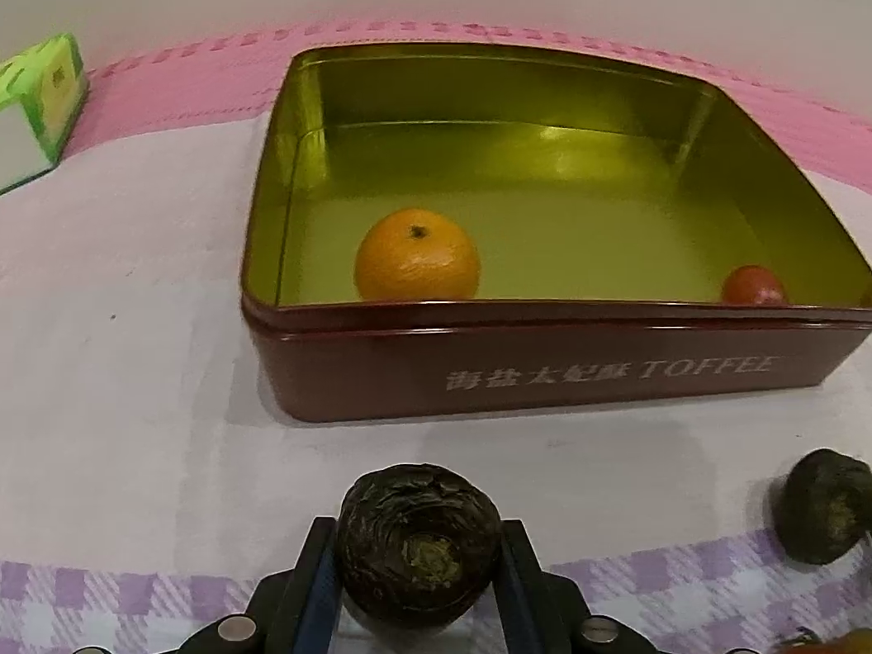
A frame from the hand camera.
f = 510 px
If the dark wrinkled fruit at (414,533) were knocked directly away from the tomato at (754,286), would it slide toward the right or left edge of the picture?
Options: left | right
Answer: left
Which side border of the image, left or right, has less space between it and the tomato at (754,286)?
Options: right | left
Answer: right
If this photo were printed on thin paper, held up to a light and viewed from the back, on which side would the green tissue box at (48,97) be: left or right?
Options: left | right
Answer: right
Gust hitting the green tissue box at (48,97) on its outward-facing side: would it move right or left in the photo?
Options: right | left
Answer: right
